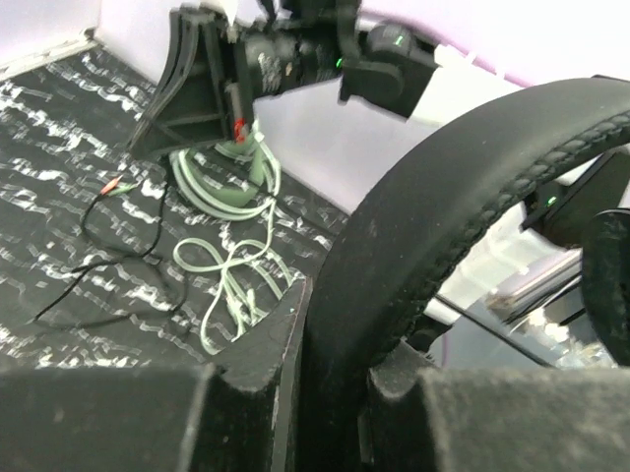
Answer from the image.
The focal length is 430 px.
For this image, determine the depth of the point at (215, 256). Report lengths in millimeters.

663 mm

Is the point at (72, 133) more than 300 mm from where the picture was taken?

Yes

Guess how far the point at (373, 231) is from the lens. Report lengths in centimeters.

8.8 cm

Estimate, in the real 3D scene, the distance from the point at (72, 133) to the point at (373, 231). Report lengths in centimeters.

73.4 cm

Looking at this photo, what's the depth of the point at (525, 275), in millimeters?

893 mm

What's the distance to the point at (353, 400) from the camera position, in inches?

3.1 in

